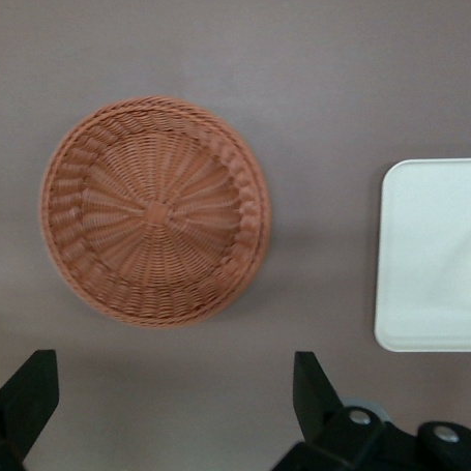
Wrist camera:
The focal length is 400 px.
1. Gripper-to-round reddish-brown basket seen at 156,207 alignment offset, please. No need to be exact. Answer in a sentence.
Shift 6 cm to the left and 2 cm up.
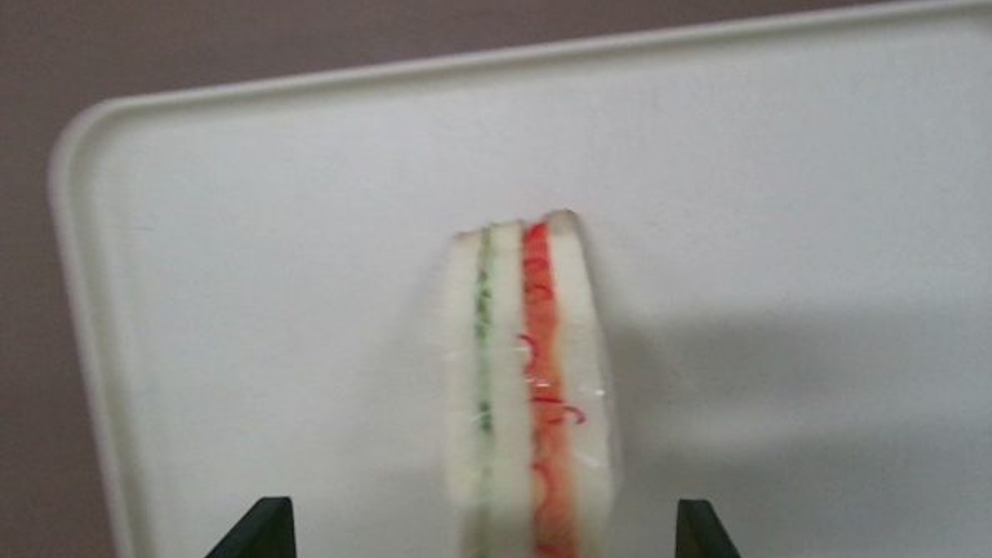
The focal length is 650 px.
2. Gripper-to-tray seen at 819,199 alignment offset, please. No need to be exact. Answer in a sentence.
Shift 12 cm to the right and 8 cm up.
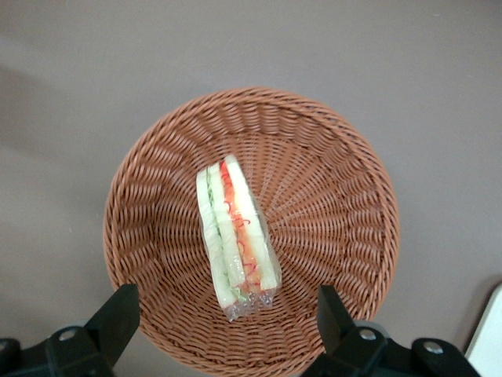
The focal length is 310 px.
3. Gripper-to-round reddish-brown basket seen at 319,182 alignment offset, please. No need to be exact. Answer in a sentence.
Shift 9 cm to the right and 3 cm up.
